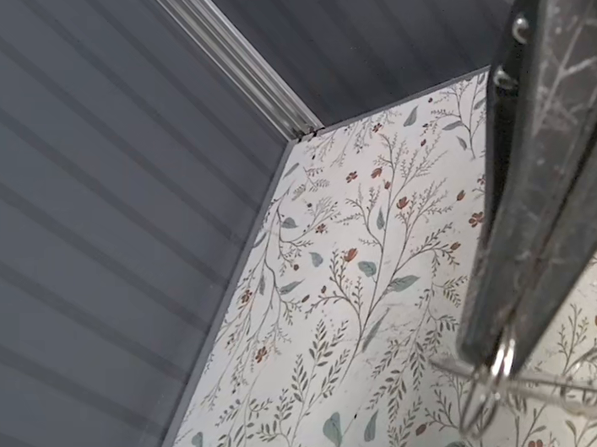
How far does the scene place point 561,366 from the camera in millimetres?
375

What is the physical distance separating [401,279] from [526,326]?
0.45 metres

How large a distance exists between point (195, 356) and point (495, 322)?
657mm

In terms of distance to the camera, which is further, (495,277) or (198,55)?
(198,55)

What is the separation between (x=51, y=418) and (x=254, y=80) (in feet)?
1.47

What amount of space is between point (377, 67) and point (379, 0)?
0.336 feet

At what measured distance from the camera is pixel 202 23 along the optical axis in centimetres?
78.9

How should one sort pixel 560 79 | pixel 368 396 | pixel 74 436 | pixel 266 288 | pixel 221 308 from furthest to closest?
pixel 221 308 → pixel 266 288 → pixel 74 436 → pixel 368 396 → pixel 560 79

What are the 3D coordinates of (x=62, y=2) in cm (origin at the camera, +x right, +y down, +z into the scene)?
(-24.2, -22.6, 68.5)

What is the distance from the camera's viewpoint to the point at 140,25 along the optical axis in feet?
2.46

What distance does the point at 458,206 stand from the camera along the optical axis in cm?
53.6

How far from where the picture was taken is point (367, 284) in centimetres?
56.5

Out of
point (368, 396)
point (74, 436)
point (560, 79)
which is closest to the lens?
point (560, 79)

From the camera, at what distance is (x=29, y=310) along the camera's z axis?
2.015ft

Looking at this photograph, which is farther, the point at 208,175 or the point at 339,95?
the point at 339,95

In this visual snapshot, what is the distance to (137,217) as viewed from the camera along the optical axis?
704mm

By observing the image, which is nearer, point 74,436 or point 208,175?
point 74,436

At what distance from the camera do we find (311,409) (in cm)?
52.7

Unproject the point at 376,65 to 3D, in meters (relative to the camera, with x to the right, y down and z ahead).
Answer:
(0.109, -0.204, 0.770)

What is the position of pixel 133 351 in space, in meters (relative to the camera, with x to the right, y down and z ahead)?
(-0.159, 0.121, 0.677)

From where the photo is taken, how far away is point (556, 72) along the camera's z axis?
0.09 meters

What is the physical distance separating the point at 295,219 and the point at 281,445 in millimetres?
265

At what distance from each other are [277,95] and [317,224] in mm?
252
